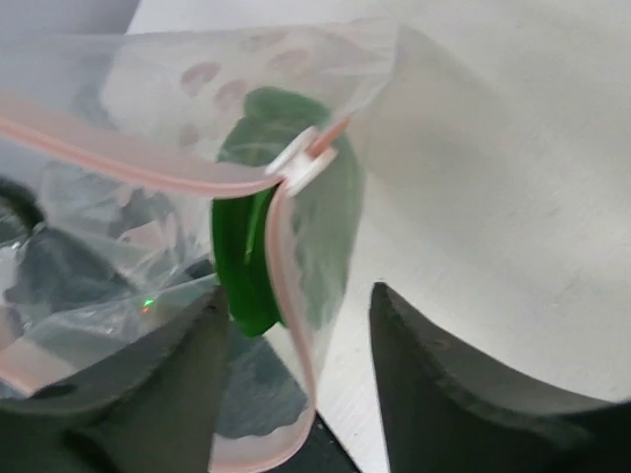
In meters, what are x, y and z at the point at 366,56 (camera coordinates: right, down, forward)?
(0.037, -0.138, 0.376)

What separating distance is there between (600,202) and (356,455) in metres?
0.242

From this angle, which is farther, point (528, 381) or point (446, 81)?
point (446, 81)

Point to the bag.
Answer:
[101,68]

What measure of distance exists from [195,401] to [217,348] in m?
0.023

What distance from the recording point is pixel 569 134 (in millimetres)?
296

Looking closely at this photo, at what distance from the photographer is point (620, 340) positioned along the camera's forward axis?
276mm

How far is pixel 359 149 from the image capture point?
38.4cm

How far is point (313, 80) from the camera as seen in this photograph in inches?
15.65

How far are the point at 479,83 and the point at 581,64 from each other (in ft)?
0.198

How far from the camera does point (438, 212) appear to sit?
344 millimetres

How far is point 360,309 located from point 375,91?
0.531 feet

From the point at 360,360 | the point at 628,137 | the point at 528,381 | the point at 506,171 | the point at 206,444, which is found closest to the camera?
the point at 528,381

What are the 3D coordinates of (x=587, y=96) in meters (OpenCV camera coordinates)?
(0.157, -0.081, 0.290)

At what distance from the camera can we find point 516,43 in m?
0.316

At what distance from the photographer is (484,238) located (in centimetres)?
32.3

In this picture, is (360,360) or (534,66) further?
(360,360)

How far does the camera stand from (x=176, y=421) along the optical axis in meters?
0.085
